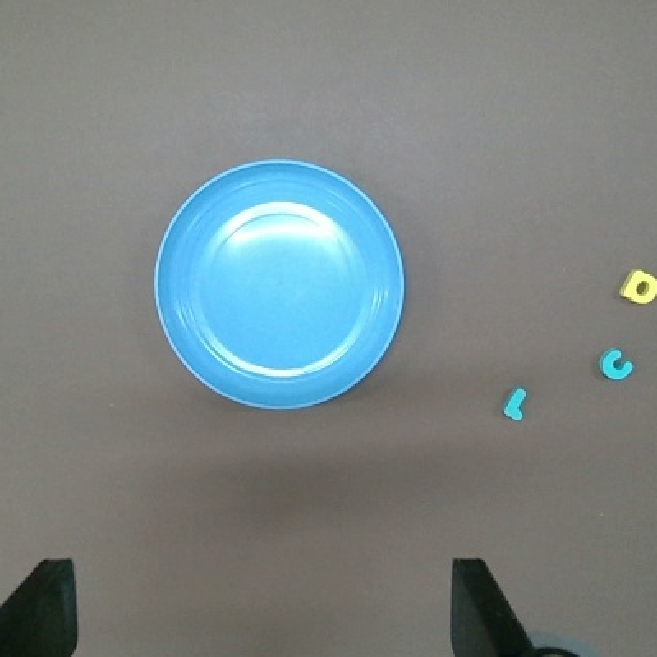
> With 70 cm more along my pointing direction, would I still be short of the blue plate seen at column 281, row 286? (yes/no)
No.
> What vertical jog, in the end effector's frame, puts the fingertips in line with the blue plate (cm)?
Up by 6.8 cm.
